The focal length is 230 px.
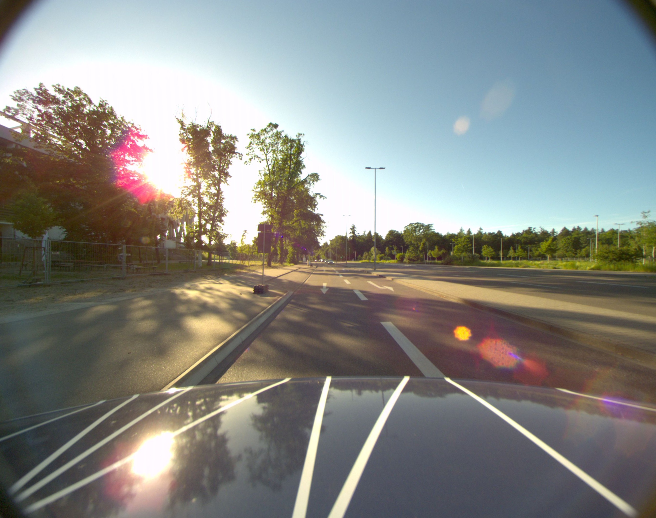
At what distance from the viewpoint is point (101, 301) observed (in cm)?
782

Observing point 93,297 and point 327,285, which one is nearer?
point 93,297

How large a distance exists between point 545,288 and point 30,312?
63.0 feet

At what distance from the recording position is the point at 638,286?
11.4 meters

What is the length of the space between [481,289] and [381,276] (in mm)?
8198

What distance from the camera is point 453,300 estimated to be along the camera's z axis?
314 inches

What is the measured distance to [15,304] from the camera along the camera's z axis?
7082 millimetres

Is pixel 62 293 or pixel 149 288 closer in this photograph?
pixel 62 293

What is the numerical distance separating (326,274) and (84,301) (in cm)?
1831

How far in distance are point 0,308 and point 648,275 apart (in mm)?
33719

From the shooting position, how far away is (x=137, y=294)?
9519 mm

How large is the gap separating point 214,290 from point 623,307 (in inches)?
593

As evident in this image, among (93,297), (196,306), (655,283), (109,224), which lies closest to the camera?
(196,306)

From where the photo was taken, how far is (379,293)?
35.0ft

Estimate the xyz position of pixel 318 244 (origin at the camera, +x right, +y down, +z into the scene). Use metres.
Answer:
(-3.46, -5.61, 76.12)

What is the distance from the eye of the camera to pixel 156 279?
1433 cm

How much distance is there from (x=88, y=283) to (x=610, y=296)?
77.4ft

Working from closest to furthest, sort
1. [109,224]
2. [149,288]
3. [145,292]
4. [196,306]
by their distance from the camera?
[196,306]
[145,292]
[149,288]
[109,224]

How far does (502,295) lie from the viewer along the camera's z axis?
28.1 feet

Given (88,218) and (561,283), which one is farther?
(88,218)

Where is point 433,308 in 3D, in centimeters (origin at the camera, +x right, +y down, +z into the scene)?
(339, 152, 747)

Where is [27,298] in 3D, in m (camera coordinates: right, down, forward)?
(-10.39, 1.26, 7.94)

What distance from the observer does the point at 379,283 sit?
1487 cm
